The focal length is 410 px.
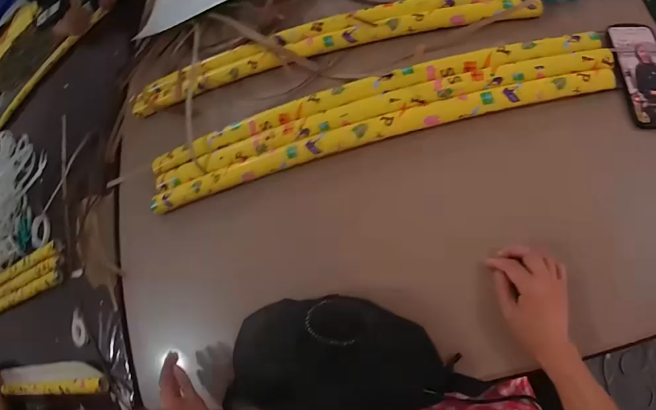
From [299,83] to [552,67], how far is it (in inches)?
14.12

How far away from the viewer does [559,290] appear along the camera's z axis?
384mm

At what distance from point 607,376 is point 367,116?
1.085 metres

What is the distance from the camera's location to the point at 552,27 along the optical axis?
0.456 m

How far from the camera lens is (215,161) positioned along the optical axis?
23.08 inches

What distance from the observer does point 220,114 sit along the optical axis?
655 millimetres

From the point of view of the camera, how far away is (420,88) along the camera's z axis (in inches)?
19.63

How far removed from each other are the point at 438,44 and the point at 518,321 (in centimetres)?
37.4

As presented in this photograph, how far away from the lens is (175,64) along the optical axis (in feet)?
2.253

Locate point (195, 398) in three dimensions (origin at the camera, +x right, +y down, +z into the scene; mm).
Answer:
(-189, 242, 473)

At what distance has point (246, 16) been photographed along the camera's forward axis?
619mm

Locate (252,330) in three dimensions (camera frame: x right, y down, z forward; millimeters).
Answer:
(-103, 155, 497)

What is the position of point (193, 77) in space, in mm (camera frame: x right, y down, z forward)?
(-242, -216, 652)

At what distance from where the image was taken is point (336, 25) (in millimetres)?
568

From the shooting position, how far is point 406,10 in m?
0.529
